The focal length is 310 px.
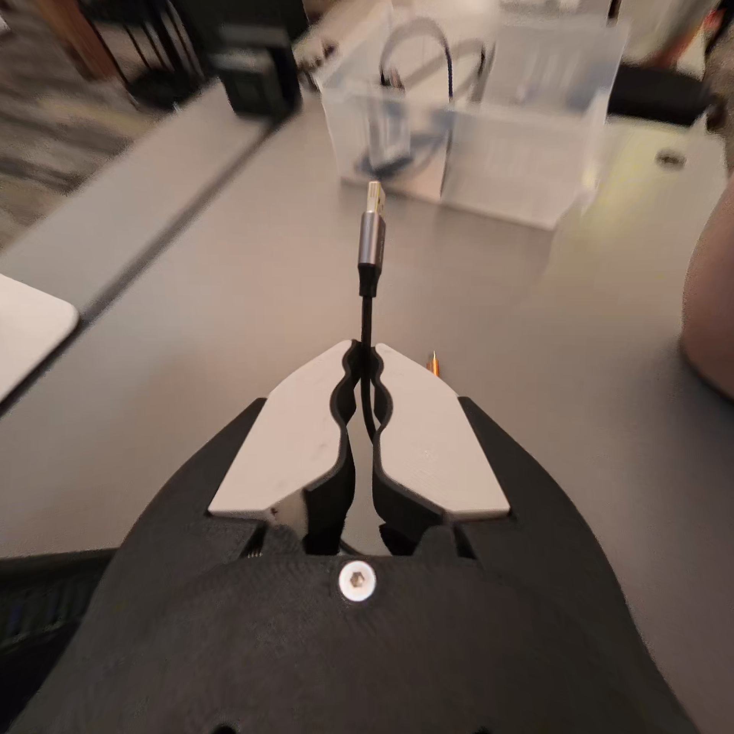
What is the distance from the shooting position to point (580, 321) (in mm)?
296

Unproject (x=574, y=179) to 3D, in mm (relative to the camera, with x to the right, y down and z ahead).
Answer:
(200, -181, 296)

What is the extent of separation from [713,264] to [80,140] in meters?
2.739

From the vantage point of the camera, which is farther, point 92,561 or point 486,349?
point 486,349

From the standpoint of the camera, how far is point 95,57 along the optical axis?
1.955m

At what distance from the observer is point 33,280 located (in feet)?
1.119

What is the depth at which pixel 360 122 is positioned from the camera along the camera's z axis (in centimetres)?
32.7

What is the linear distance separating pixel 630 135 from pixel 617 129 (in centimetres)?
1.9

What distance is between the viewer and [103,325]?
31.1 centimetres

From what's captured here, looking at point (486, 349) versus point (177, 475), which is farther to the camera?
point (486, 349)

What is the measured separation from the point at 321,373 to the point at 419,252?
28.0 cm

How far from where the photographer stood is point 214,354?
29.2 centimetres

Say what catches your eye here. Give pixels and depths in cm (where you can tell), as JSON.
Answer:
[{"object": "black upright hub", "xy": [258, 79], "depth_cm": 43.0}, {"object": "grey table", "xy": [198, 337], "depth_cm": 30.1}, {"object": "black braided USB cable", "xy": [366, 317]}]

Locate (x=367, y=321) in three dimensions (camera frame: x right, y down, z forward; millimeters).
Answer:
(0, -20, 134)

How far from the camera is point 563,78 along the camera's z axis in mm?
388

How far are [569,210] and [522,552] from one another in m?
0.431

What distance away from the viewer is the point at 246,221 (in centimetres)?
37.3

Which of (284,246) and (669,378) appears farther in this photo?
(284,246)
